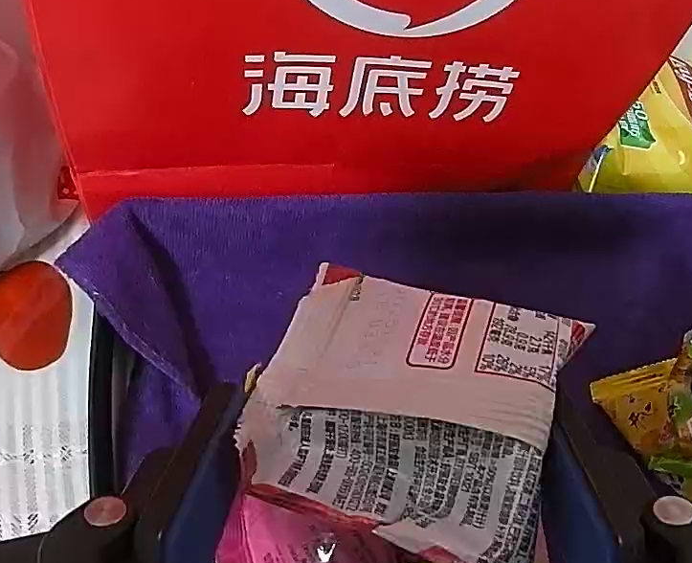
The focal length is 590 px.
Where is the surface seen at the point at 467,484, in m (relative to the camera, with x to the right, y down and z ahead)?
(0.021, 0.036, 0.097)

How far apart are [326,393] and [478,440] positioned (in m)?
0.029

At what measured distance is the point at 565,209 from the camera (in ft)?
0.829

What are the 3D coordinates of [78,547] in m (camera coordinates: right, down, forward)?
(-0.037, 0.037, 0.070)

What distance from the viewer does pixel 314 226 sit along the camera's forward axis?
231 mm

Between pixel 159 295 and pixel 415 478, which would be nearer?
pixel 415 478

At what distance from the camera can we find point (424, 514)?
3.82 inches

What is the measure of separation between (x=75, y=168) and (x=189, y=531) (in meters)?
0.161

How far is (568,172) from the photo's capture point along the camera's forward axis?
0.249m

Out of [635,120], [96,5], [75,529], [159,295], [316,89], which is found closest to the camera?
[75,529]

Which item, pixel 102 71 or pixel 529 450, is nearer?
pixel 529 450

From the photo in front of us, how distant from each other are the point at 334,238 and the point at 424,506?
15.1 centimetres

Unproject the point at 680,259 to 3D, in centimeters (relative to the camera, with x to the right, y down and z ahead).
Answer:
(17.4, -0.9, 27.2)

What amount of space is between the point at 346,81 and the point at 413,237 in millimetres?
80

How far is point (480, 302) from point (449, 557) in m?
0.051

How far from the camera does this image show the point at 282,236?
0.758 ft

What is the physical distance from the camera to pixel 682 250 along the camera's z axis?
272 millimetres

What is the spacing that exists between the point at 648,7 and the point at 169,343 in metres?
0.208

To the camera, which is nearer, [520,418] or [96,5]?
[520,418]

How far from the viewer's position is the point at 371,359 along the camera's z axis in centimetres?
11.3

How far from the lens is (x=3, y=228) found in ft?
0.688

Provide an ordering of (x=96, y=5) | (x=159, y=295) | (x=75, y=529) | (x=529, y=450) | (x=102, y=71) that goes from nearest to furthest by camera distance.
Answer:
(x=75, y=529)
(x=529, y=450)
(x=96, y=5)
(x=102, y=71)
(x=159, y=295)

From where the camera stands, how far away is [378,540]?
0.462 ft
